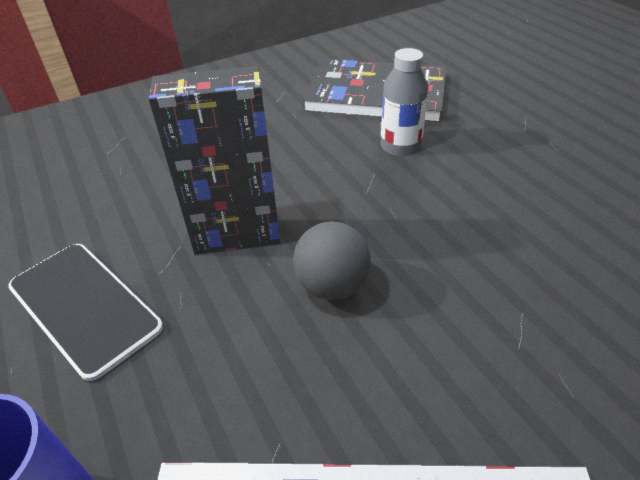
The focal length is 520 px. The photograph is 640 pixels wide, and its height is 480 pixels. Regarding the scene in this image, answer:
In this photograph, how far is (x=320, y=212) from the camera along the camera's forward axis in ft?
1.833

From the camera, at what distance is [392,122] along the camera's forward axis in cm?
60.1

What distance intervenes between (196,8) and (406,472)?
2960 mm

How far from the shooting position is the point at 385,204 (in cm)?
56.4

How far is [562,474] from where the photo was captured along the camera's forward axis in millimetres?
355

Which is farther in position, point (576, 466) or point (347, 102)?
point (347, 102)

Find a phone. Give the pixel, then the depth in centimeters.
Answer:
(85,310), 46.3 centimeters

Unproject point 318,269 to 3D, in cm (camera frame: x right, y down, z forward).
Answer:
(-0.1, 2.4, 42.7)

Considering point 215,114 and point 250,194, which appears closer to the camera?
point 215,114

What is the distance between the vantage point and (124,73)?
6.202 ft

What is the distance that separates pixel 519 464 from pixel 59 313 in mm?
395

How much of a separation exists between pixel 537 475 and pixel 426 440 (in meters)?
0.077

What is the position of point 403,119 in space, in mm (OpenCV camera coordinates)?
(96, -138, 592)

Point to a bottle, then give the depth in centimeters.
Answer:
(404,104), 57.9 centimeters

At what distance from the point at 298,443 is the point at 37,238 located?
0.360 metres

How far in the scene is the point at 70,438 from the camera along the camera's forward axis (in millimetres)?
386

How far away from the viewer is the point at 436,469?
361 mm

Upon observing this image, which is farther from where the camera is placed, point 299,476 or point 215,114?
point 215,114

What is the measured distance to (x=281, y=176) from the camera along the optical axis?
607mm
